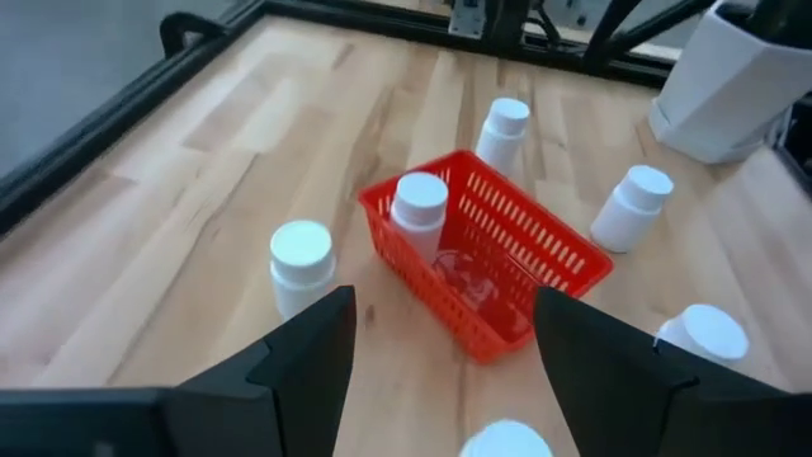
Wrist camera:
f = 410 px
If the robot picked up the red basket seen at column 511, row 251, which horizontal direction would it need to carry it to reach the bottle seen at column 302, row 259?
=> left
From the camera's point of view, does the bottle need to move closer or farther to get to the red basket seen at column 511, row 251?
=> farther
